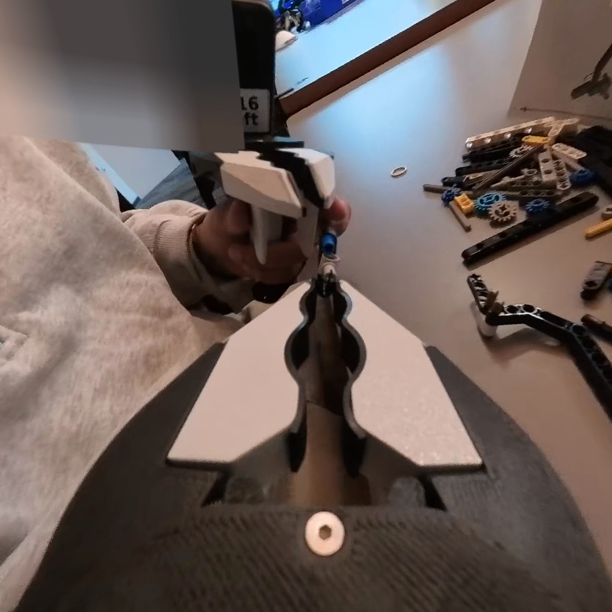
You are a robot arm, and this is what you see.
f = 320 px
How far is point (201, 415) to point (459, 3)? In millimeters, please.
~889 mm.
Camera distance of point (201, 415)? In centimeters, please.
~7.5 cm.
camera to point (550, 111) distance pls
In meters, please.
~0.271 m.
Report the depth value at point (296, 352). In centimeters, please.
~9.8 cm.
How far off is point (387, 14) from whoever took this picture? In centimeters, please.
~87.9 cm.
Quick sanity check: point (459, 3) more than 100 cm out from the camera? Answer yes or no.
No.
